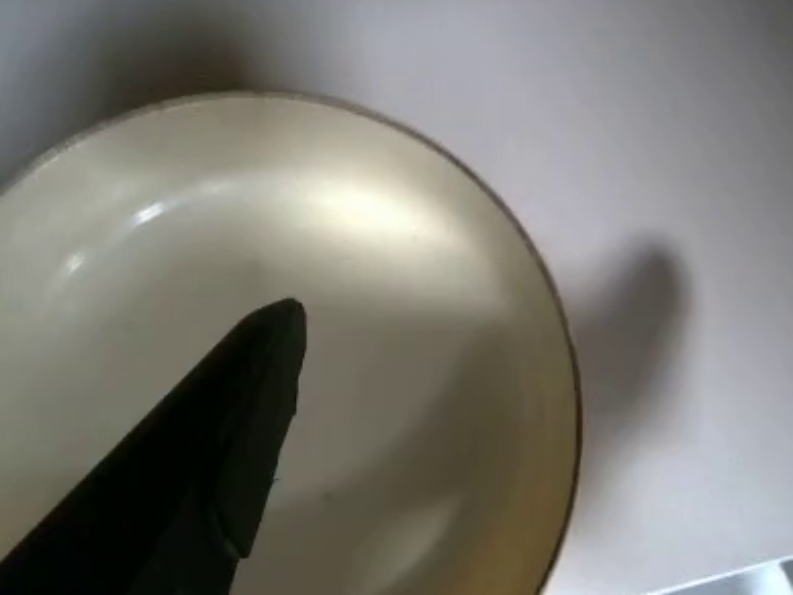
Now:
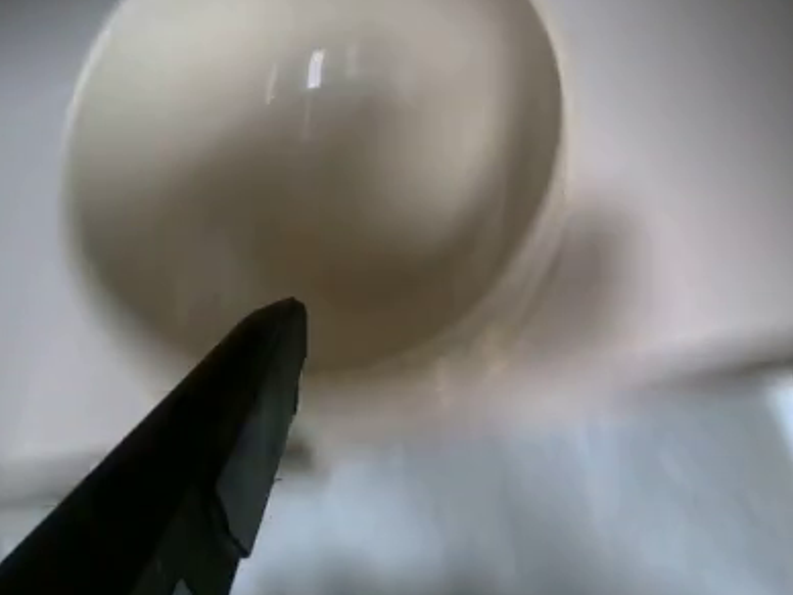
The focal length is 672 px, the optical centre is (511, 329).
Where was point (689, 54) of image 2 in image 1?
[696, 149]
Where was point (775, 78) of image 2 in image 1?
out of view
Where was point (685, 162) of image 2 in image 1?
[708, 304]
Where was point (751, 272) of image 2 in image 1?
out of view
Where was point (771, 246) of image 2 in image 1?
out of view
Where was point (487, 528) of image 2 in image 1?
out of view
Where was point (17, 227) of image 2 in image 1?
out of view
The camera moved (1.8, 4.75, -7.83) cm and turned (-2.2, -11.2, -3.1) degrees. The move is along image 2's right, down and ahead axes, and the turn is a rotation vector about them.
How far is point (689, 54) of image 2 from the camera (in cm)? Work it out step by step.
Match in image 1: (696, 149)
Lens distortion: small
Corrected for the turn = (696, 149) rotated by (2.2, 11.2, 3.1) degrees = (862, 120)
Shift in x = 862 - 689 = 173 px
Pixels from centre = 862 - 511 = 351 px
Depth = (focal length * move right - pixels from centre * move ahead) / shift = (672 * 1.8 - 351 * (-7.83)) / 173 = (1209.6 - (-2748.33)) / 173 = 3957.93 / 173 = 22.9 cm
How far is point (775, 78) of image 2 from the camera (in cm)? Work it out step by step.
Match in image 1: out of view, so can't triangulate
Depth by eye ~ 22.1 cm
